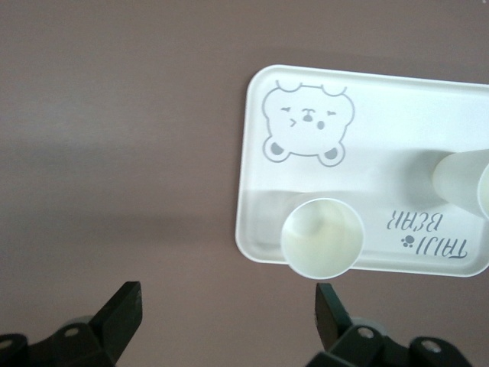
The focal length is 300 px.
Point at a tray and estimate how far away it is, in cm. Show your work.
Position in the image: (362, 139)
Endpoints: (360, 268), (374, 75)
Span in the image = √((374 − 360)² + (268 − 75)²) = 194 px
Real span ≈ 22.2 cm
Depth = focal length × real span ÷ span in the image = 300 × 22.2 ÷ 194 = 34.3 cm
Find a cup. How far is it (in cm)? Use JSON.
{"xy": [461, 176], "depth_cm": 29.4}
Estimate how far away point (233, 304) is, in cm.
36.7
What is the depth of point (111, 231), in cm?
35.2
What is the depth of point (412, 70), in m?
0.328
